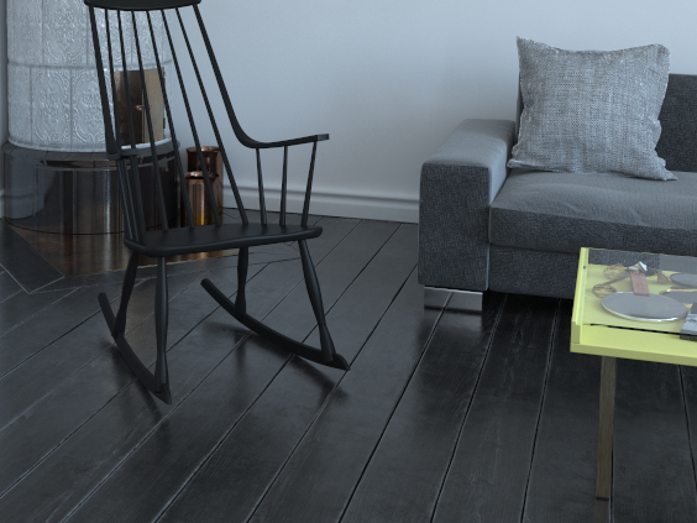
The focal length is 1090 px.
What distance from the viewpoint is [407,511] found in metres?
2.36

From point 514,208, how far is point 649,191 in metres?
0.50

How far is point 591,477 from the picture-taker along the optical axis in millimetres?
2543

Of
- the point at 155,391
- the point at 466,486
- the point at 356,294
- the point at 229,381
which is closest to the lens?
the point at 466,486

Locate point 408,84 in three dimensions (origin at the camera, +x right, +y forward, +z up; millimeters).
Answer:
(258, 4609, 746)

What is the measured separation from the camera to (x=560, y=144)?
3816mm

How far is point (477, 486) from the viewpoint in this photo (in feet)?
8.12

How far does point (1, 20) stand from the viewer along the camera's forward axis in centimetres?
445

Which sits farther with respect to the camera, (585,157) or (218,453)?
(585,157)

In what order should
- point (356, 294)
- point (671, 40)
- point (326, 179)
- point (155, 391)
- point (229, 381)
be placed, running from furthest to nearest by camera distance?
point (326, 179) > point (671, 40) > point (356, 294) > point (229, 381) > point (155, 391)

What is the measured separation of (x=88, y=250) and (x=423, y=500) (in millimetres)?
2159

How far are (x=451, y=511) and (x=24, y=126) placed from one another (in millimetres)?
2729

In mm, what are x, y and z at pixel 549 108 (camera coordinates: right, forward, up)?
(700, 3834, 535)

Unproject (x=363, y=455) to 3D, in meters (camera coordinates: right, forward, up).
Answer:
(0.03, 2.59, -0.43)

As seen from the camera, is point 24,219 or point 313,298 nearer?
point 313,298

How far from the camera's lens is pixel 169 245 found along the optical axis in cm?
276

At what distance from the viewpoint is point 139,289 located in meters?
3.71

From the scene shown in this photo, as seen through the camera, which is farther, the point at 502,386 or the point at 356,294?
the point at 356,294

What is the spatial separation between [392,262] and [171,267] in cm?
82

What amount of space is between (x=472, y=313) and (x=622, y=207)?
0.57 metres

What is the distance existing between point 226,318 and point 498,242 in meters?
0.88

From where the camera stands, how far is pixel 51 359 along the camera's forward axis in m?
3.08

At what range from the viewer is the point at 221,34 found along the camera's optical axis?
4738 millimetres
